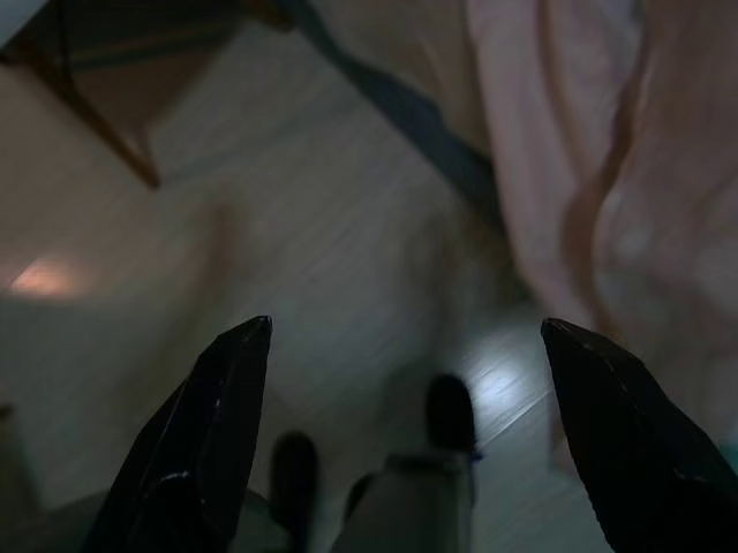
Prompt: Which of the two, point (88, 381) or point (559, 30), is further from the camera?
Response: point (88, 381)

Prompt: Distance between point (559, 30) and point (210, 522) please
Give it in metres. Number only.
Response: 0.249

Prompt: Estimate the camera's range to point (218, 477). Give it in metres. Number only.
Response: 0.074

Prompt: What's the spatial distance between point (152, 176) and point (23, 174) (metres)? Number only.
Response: 0.340

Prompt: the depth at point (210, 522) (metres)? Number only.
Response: 0.070

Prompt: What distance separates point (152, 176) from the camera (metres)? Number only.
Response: 0.895

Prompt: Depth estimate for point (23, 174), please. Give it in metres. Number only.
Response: 1.001

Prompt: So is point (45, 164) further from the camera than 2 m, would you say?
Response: no

